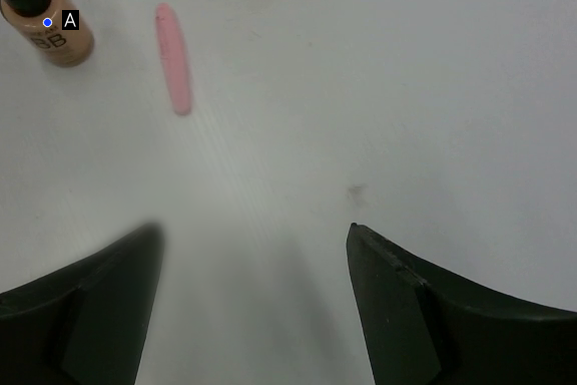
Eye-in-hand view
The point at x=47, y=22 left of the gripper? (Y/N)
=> Y
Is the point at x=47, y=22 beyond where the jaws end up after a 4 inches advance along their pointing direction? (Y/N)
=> Y
